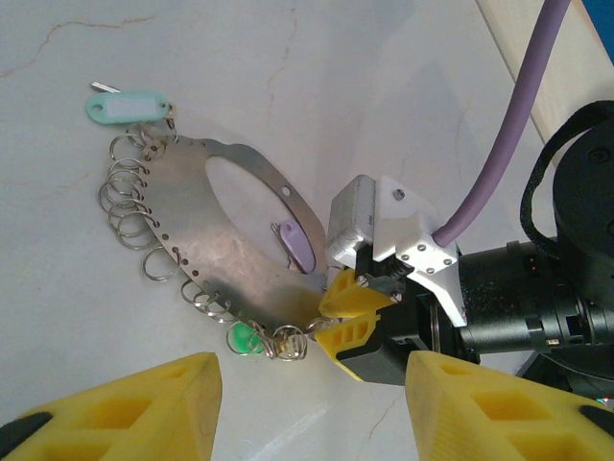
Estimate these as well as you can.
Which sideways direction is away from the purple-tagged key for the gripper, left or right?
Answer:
Right
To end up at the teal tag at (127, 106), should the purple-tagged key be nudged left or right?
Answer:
Left
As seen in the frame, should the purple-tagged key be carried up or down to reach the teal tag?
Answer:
Up
